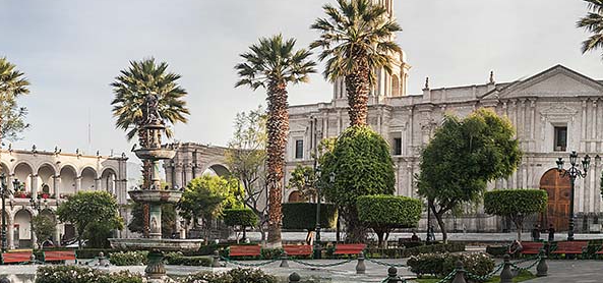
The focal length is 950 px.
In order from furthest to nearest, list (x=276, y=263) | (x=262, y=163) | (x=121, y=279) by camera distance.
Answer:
(x=262, y=163)
(x=276, y=263)
(x=121, y=279)

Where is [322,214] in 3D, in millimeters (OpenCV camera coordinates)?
(1155, 3894, 50997)

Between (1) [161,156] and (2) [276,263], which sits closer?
(1) [161,156]

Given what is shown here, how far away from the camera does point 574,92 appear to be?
62.4m

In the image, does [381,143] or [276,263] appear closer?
[276,263]

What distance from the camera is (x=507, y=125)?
148 ft

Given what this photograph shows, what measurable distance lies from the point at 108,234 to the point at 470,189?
56.3ft

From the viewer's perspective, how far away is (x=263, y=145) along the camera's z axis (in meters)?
63.9

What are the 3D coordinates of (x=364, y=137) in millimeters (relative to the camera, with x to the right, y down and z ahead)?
(2966, -169, 44557)

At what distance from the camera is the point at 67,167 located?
74.0 meters

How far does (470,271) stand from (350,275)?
13.8 feet

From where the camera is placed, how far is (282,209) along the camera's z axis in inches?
2010

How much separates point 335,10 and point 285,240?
46.5 feet

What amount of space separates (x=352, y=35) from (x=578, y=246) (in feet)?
51.7

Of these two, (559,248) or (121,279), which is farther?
(559,248)

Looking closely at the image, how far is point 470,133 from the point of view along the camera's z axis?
43.5 metres

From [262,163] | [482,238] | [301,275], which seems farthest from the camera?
[262,163]

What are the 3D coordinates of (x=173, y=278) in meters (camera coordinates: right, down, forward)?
(-2.43, 2.59, 18.15)

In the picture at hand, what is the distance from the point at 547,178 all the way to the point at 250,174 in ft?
64.4

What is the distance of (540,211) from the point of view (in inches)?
1830

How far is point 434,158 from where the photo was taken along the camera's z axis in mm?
44531

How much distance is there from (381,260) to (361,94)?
11.7 metres

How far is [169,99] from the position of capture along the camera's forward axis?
49.3 m
